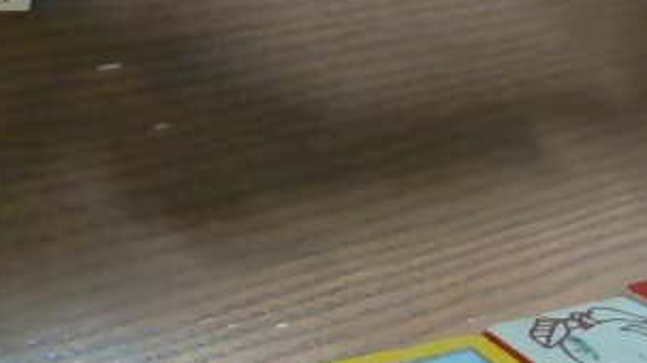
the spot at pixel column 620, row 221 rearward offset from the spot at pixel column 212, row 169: 6 centimetres
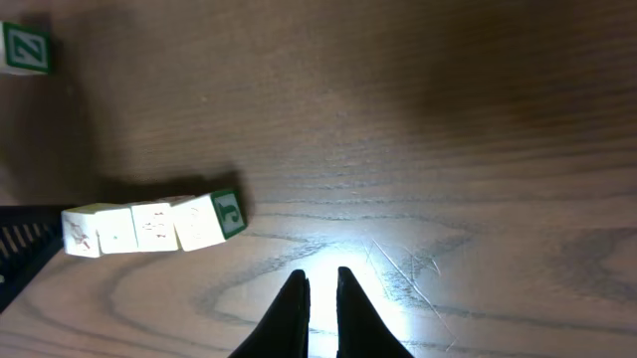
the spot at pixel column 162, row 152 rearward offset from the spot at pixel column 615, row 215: 7 centimetres
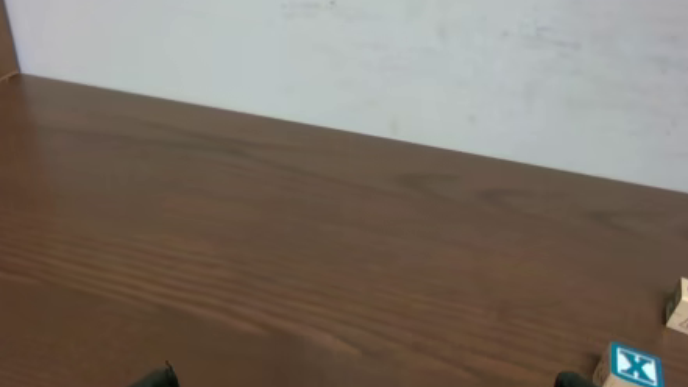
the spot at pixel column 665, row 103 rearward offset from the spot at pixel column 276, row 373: 23 centimetres
